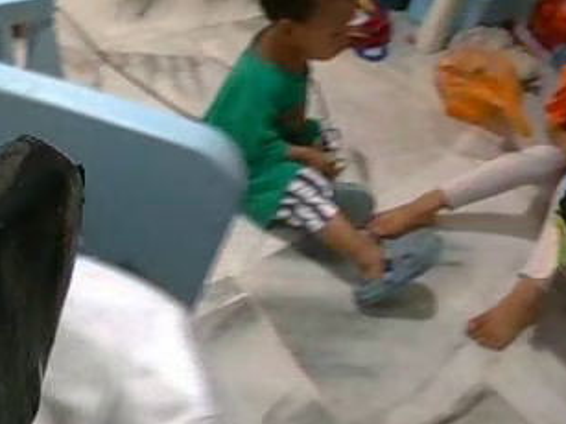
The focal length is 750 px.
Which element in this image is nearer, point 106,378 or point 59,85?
point 106,378

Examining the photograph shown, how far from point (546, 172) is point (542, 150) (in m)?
0.037

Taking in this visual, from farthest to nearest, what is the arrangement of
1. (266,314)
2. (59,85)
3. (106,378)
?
(266,314) > (59,85) > (106,378)

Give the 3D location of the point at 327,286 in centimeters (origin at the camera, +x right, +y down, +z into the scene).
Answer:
(6.6, 11.3, 115.7)

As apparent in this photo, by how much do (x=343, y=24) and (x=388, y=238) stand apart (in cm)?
35.9

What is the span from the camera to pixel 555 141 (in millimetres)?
1224

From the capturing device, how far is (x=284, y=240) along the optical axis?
120.7cm

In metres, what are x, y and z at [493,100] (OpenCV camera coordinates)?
(0.414, -0.222, 1.462)

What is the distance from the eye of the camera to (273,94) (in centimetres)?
108.9

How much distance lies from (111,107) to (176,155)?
41 mm

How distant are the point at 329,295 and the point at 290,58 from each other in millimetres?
364

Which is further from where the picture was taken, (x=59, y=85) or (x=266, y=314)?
(x=266, y=314)

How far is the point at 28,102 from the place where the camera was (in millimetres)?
349

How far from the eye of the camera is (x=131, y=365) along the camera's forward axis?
0.861 feet

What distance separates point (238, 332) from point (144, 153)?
2.362 feet

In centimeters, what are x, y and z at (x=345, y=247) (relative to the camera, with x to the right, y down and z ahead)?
(9.4, 5.3, 114.3)

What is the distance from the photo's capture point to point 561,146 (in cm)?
121.0

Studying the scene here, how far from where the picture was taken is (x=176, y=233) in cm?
39.0

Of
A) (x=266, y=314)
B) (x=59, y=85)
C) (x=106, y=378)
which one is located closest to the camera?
(x=106, y=378)

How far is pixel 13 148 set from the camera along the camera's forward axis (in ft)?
0.299

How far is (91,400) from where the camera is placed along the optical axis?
23.2 centimetres

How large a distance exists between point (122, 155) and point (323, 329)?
771mm
